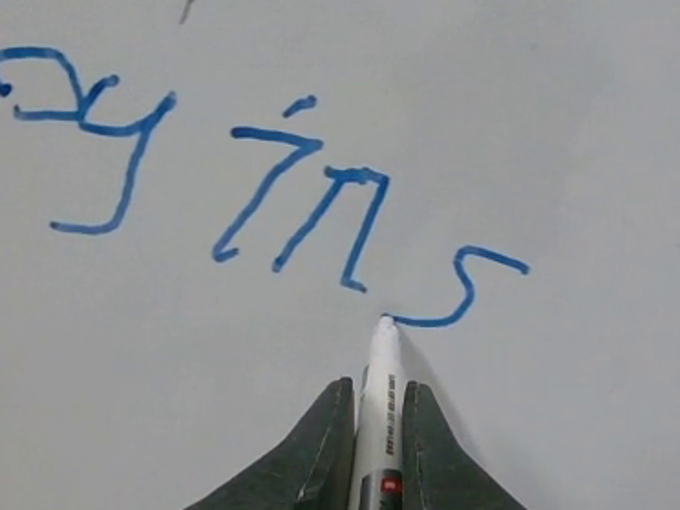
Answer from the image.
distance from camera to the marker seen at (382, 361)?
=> Approximately 17.1 centimeters.
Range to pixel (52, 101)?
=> The depth is 20.6 centimeters.
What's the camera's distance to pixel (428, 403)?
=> 13.2 centimeters.
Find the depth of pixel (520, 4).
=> I'd estimate 17.3 centimeters.
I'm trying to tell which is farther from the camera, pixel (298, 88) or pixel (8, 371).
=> Pixel (8, 371) is farther.
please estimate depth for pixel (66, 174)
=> Its depth is about 21.2 centimeters.
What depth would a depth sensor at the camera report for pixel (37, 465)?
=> I'd say 24.7 centimeters.
